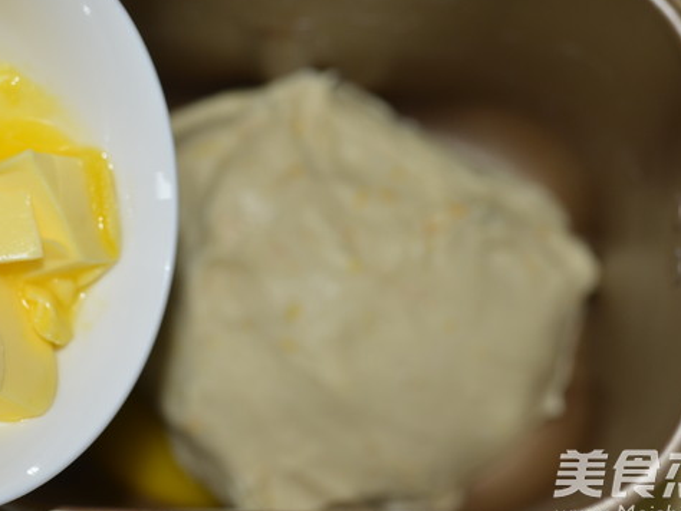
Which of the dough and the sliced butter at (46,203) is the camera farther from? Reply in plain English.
That would be the dough.
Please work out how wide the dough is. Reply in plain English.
About 12.4 centimeters, judging by the image.
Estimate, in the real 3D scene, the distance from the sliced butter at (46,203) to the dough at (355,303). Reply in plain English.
About 12.5 centimeters apart.
